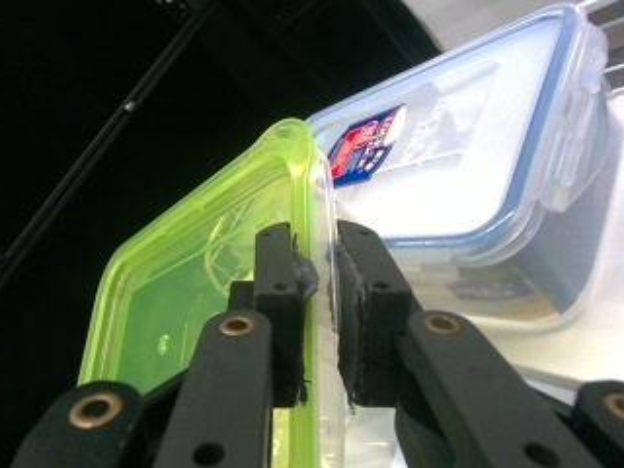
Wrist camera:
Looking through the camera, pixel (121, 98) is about 1112mm away.
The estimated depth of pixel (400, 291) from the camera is 78mm.
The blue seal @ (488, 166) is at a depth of 158mm.
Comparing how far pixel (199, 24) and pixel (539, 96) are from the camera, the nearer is pixel (539, 96).
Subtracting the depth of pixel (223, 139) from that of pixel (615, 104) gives -1096mm.
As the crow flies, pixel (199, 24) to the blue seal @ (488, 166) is 1292mm.
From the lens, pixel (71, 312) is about 1029mm away.
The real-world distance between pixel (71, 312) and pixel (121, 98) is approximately 587mm.
